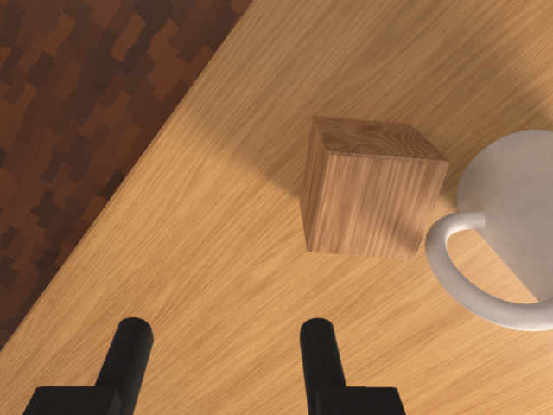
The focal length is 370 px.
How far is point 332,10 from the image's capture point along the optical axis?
0.17 metres

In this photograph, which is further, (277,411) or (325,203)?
(277,411)

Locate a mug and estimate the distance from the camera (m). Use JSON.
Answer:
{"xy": [544, 240], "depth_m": 0.157}

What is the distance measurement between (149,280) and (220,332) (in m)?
0.07

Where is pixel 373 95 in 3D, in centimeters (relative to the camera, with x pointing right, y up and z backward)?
(5.0, 5.8, -19.4)

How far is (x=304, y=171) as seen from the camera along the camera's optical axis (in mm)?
211

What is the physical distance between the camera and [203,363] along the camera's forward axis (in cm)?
29.9

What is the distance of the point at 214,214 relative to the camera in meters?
0.23

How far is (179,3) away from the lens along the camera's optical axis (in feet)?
2.42

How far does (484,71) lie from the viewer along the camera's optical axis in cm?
18.9

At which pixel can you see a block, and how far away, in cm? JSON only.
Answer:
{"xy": [369, 188], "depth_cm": 16.1}

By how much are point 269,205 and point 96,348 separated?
0.631 ft

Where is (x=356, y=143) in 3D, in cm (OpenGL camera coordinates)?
(3.5, 2.9, -16.5)

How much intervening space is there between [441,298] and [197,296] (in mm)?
174

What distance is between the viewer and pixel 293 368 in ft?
1.00

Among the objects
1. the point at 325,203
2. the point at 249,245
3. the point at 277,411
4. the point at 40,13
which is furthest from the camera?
the point at 40,13

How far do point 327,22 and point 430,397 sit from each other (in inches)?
12.37

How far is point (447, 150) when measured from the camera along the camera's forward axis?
0.691 ft
